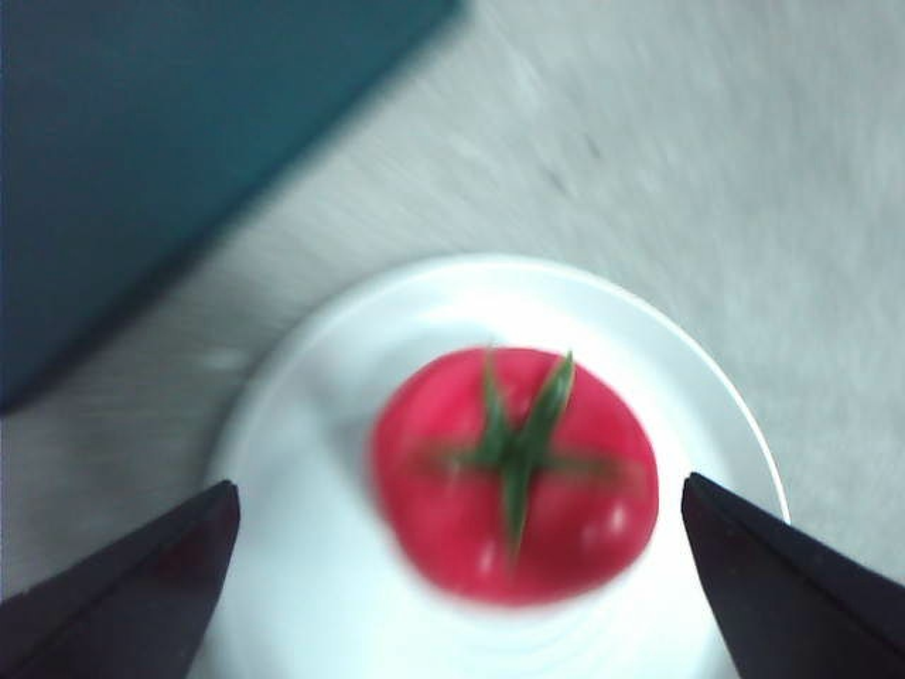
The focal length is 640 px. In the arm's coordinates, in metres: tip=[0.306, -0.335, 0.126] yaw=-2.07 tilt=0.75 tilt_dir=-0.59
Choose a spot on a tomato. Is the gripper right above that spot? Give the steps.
Tomato: pixel (518, 476)
Spot straight below the gripper: (453, 521)
Gap right in the picture ~ 0.017 m
Gap up in the picture ~ 0.011 m
Picture right, in the arm's axes = (cos(yaw), sin(yaw)) = (cos(-2.07), sin(-2.07)) = (-0.479, -0.878)
Picture up, in the arm's axes = (-sin(yaw), cos(yaw)) = (0.878, -0.479)
Move = gap right * picture right + gap up * picture up = 0.017 * (-0.479, -0.878) + 0.011 * (0.878, -0.479) = (0.002, -0.020) m
Goal = tip + move = (0.306, -0.335) + (0.002, -0.020) = (0.308, -0.355) m
Distance to move = sqrt(0.002**2 + (-0.020)**2) = 0.02010 m
Lined up (within 0.02 m)? 0.02010 >= 0.02, so no
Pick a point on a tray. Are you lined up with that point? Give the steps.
Tray: pixel (157, 157)
Spot straight below the gripper: (453, 521)
Gap right in the picture ~ -0.108 m
Gap up in the picture ~ 0.136 m
Picture right, in the arm's axes = (cos(yaw), sin(yaw)) = (cos(-2.07), sin(-2.07)) = (-0.479, -0.878)
Picture up, in the arm's axes = (-sin(yaw), cos(yaw)) = (0.878, -0.479)
Move = gap right * picture right + gap up * picture up = -0.108 * (-0.479, -0.878) + 0.136 * (0.878, -0.479) = (0.171, 0.030) m
Goal = tip + move = (0.306, -0.335) + (0.171, 0.030) = (0.477, -0.305) m
Distance to move = sqrt(0.171**2 + 0.030**2) = 0.174 m
Lined up (within 0.02 m)? 0.174 >= 0.02, so no
